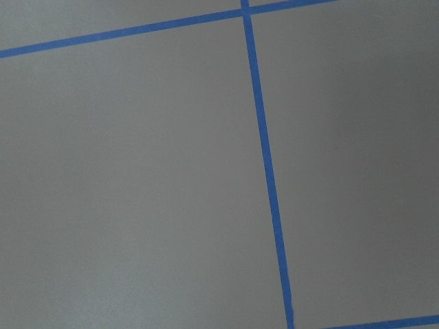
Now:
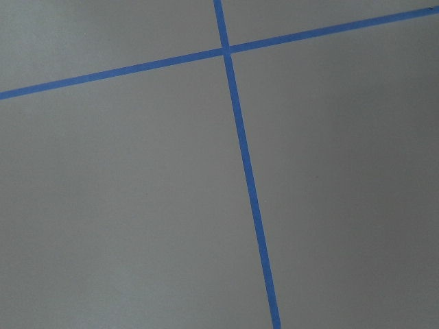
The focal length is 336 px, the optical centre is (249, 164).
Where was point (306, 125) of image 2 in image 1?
[327, 93]
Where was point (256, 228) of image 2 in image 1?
[271, 199]
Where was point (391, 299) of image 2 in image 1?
[406, 276]
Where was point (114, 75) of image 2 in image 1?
[127, 34]
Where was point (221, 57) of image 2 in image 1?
[241, 18]
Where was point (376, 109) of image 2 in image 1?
[401, 79]
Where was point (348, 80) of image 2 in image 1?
[374, 47]
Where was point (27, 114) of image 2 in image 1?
[35, 72]
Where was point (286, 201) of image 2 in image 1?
[302, 171]
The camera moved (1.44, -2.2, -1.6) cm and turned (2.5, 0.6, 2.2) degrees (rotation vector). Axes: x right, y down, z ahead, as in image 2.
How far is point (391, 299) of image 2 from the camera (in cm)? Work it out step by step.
In image 1: (406, 276)
Lens distortion: small
Corrected for the turn = (406, 276) rotated by (-2.5, -0.6, -2.2) degrees = (409, 286)
Shift in x = 409 - 391 = 18 px
Pixels from centre = 409 - 249 = 160 px
Depth = (focal length * move right - pixels from centre * move ahead) / shift = (336 * 1.44 - 160 * (-1.6)) / 18 = (483.84 - (-256)) / 18 = 739.84 / 18 = 41.1 cm
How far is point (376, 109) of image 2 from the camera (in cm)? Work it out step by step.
In image 1: (401, 79)
Lens distortion: small
Corrected for the turn = (401, 79) rotated by (-2.5, -0.6, -2.2) degrees = (392, 89)
Shift in y = 89 - 109 = -20 px
Pixels from centre = 89 - 164 = -75 px
Depth = (focal length * move down - pixels from centre * move ahead) / shift = (336 * (-2.2) - (-75) * (-1.6)) / (-20) = (-739.2 - 120) / (-20) = -859.2 / (-20) = 43.0 cm
